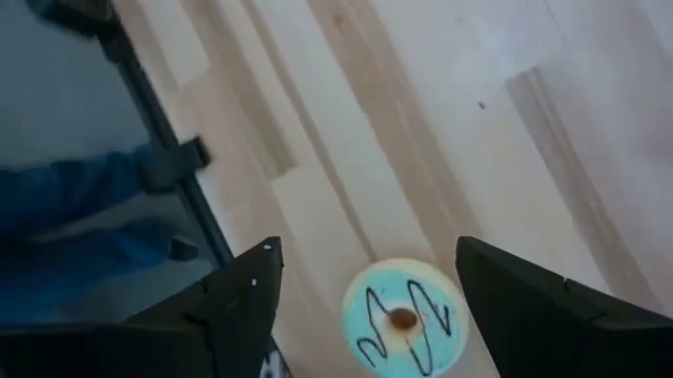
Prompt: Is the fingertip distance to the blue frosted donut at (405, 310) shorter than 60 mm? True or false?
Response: false

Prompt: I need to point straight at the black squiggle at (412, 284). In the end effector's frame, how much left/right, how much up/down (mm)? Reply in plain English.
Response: To center the black squiggle at (412, 284) on the tool axis, the gripper moves 36 mm right and 73 mm down.

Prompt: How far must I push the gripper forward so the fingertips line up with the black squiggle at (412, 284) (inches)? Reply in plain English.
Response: Ignoring sideways offset, the black squiggle at (412, 284) is ahead of the fingertips along the gripper's axis by 3.3 in.

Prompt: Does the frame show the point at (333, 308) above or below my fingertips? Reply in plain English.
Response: In the frame, the point at (333, 308) is below the fingertips.

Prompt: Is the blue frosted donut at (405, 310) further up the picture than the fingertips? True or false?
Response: False.

